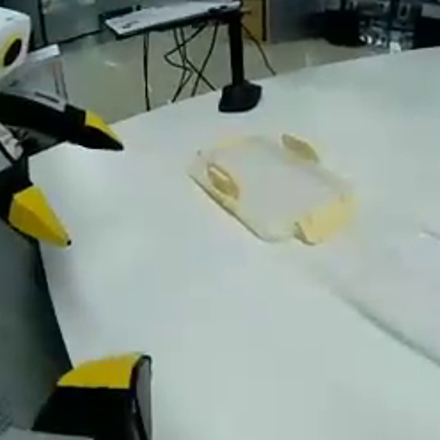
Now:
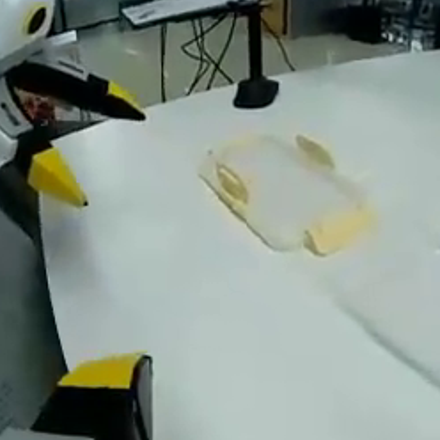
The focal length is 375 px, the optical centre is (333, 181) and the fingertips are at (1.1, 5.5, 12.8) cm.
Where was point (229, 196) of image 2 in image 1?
[220, 193]
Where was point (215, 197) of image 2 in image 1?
[205, 195]
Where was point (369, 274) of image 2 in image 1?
[360, 260]
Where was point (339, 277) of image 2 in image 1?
[330, 264]
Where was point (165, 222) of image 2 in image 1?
[157, 223]
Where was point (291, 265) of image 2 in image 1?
[282, 255]
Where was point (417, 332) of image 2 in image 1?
[411, 313]
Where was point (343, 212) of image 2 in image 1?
[328, 203]
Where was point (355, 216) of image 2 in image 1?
[339, 206]
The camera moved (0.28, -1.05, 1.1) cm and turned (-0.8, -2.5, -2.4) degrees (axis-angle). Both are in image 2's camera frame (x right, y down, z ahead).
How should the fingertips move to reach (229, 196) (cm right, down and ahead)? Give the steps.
Match in image 1: (220, 193)
Lens distortion: too large to triangulate
Depth by eye ≈ 33.2 cm
Right of the camera ≈ -9.5 cm
Down from the camera ≈ 1.3 cm
Offset = (right, down, depth) − fingertips = (-9.5, 1.3, 33.2) − (1.1, 5.5, 12.8) = (-10.6, -4.2, 20.4) cm
Would the fingertips close on that exact spot? no
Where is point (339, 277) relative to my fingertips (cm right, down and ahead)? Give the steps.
Match in image 1: (330, 264)
Lens distortion: small
Without the rotation = (330, 264) rotated by (0.8, 2.5, 2.4) degrees = (343, 259)
Disparity in y = 259 − 277 = -18 px
Pixels from centre = 259 − 181 = 78 px
Depth = (focal length × move down − pixels from centre × move ahead) ÷ disparity = (375 × (-1.05) − 78 × 1.1) ÷ (-18) = (-393.75 − 85.8) ÷ (-18) = -479.55 ÷ (-18) = 26.6 cm
Right of the camera ≈ 0.4 cm
Down from the camera ≈ 7.0 cm
Offset = (right, down, depth) − fingertips = (0.4, 7.0, 26.6) − (1.1, 5.5, 12.8) = (-0.7, 1.5, 13.8) cm
Would the fingertips close on that exact spot? no
